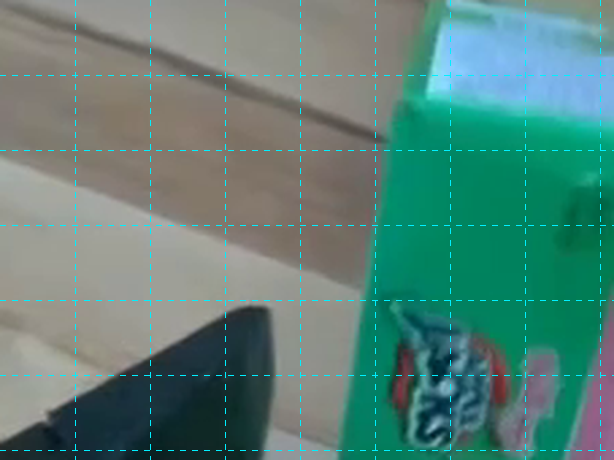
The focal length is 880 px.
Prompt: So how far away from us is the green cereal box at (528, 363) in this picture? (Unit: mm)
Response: 113

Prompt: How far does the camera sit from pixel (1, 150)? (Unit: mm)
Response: 250

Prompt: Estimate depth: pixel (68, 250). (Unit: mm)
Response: 258

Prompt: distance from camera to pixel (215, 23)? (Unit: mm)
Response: 226

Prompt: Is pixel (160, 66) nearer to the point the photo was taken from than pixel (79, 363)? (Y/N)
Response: Y

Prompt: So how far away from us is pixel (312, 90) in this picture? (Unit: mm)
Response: 228

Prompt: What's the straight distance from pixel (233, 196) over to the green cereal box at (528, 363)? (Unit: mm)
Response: 141

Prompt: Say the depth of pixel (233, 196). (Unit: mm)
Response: 243

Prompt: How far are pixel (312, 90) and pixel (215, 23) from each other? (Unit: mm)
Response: 29

